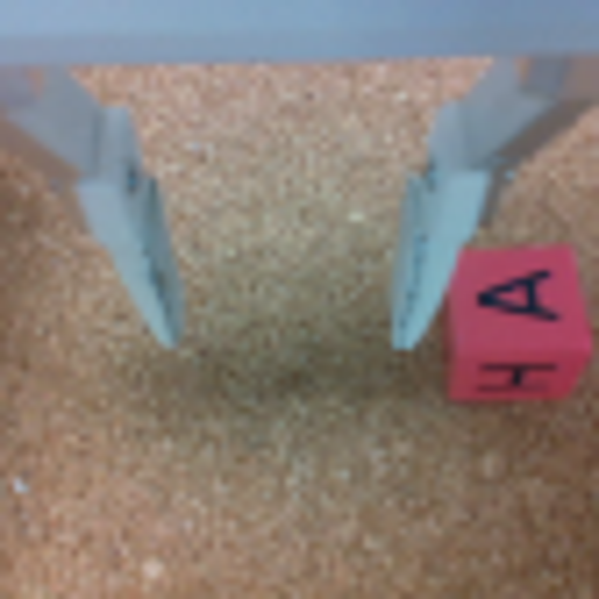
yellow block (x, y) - Not in frame
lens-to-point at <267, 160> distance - 286 mm
